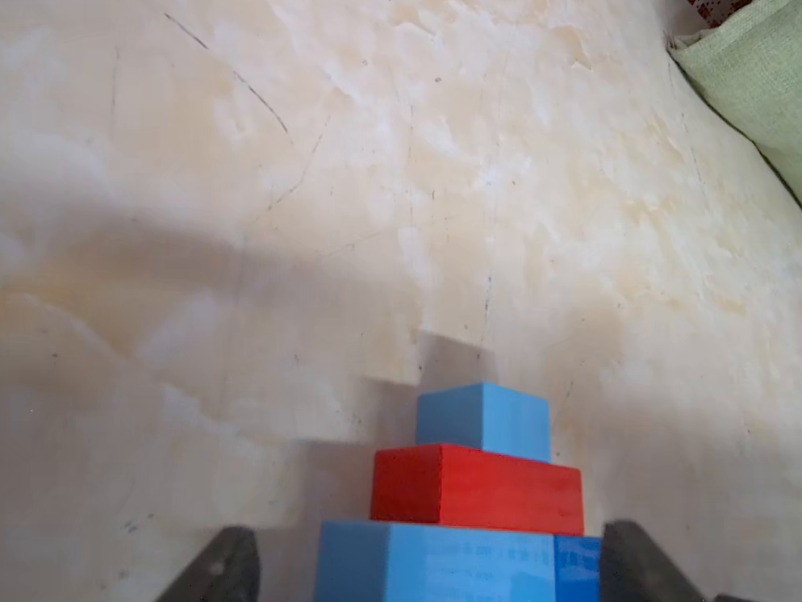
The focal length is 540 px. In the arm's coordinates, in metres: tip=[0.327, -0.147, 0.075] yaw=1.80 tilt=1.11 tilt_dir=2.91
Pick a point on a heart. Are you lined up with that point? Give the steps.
Heart: pixel (449, 569)
Going straight down, the gripper lands at: (258, 546)
Gap right in the image ≈ 0.038 m
Gap up in the image ≈ -0.006 m
Image right, in the arm's axes = (cos(yaw), sin(yaw)) = (cos(1.80), sin(1.80)) = (-0.227, 0.974)
Image up, in the arm's axes = (-sin(yaw), cos(yaw)) = (-0.974, -0.227)
Move = gap right · image right + gap up · image up = 0.038 · (-0.227, 0.974) + (-0.006) · (-0.974, -0.227) = (-0.003, 0.038) m
Goal = tip + move = (0.327, -0.147) + (-0.003, 0.038) = (0.324, -0.109) m
Distance to move = √((-0.003)² + 0.038²) = 0.038 m
Lined up (within 0.02 m)? 0.038 ≥ 0.02, so no
